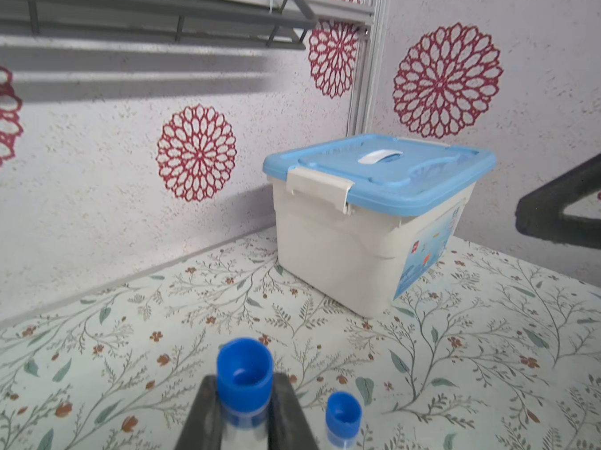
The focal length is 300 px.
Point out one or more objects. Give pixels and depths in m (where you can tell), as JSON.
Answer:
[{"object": "blue cap", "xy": [245, 375], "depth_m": 0.084}, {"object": "closed blue lid", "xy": [416, 169]}]

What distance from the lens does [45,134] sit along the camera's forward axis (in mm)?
354

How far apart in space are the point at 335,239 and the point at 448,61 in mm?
498

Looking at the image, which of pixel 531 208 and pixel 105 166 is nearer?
pixel 531 208

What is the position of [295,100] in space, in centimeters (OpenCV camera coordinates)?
(-1.8, -26.2, 67.1)

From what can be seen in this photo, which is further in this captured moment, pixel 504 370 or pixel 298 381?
pixel 504 370

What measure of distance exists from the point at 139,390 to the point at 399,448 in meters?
0.265

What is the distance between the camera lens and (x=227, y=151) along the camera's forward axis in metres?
0.584

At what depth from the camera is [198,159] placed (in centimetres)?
54.1

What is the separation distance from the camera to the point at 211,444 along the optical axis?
0.062 metres

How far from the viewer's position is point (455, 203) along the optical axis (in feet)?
1.634

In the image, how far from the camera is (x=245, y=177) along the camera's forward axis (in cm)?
63.5

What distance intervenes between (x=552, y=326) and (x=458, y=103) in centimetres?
42.7

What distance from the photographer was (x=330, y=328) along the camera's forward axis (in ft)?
1.367

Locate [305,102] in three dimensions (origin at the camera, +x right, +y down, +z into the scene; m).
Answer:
(0.004, -0.265, 0.696)

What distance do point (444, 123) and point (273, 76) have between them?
390 millimetres

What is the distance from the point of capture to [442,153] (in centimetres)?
53.6

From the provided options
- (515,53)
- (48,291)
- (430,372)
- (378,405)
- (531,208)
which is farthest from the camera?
(515,53)
